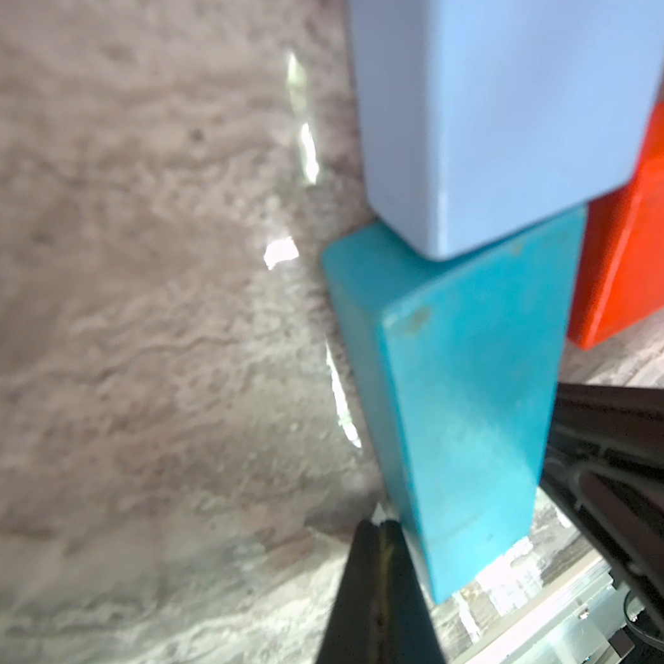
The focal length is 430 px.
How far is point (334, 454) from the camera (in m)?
0.075
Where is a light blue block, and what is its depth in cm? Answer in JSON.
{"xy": [513, 25], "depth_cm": 3.3}
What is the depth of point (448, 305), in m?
0.046
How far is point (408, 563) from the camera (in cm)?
7.9
